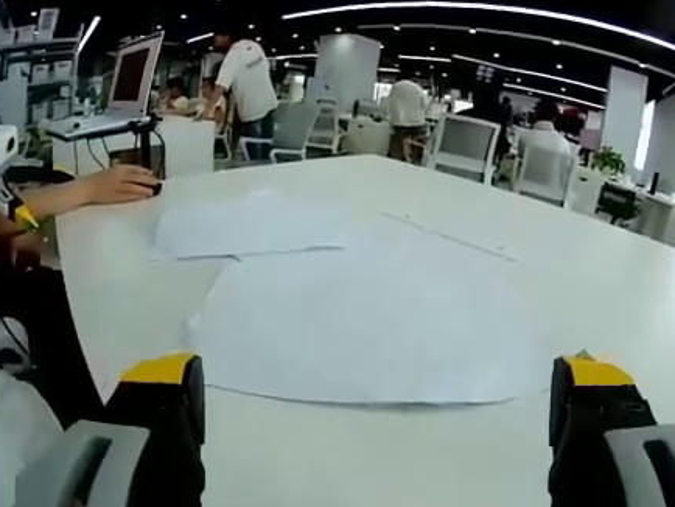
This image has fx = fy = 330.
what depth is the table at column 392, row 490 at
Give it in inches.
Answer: 6.8 inches
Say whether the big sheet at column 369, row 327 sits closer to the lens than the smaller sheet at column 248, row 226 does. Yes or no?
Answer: yes
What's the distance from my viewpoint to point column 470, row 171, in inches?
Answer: 82.5 inches
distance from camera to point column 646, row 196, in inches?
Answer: 71.9 inches
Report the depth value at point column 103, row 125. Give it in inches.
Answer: 25.2 inches
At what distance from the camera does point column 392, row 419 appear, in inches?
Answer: 9.1 inches
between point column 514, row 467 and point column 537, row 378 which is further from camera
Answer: point column 537, row 378
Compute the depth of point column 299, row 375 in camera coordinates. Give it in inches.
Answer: 10.5 inches
